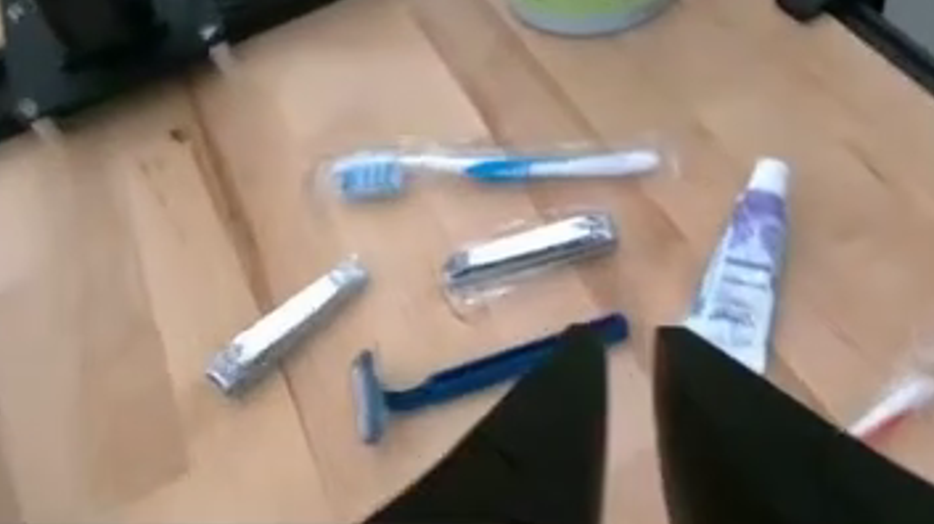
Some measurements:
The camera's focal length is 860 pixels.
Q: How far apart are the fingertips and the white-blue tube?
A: That's about 25 centimetres.
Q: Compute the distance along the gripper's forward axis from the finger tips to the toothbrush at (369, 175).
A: Looks like 31 centimetres.
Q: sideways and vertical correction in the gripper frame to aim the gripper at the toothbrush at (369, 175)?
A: Move 10 centimetres left and 7 centimetres down.
